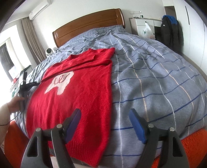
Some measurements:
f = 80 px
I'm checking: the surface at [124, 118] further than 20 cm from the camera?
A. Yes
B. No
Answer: B. No
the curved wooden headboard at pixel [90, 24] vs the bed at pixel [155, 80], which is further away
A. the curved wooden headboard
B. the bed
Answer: A. the curved wooden headboard
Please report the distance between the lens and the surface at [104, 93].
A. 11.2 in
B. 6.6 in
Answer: B. 6.6 in
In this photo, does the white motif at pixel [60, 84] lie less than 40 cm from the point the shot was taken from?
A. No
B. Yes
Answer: B. Yes
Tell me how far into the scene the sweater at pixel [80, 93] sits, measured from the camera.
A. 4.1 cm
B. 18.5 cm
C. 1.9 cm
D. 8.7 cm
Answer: B. 18.5 cm
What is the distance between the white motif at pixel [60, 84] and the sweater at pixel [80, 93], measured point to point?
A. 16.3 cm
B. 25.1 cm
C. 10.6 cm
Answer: C. 10.6 cm
